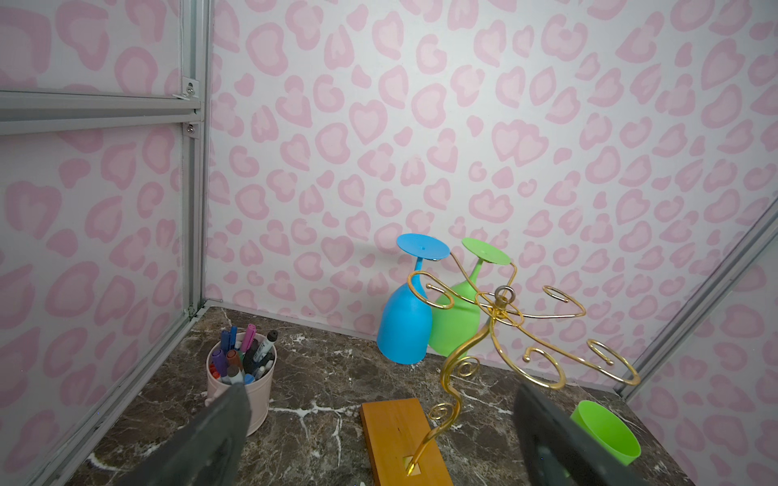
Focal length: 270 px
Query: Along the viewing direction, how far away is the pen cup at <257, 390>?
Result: 389 millimeters
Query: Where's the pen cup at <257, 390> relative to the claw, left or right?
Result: left
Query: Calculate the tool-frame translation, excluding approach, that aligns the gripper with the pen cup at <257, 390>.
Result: left by 174 millimeters; down by 265 millimeters
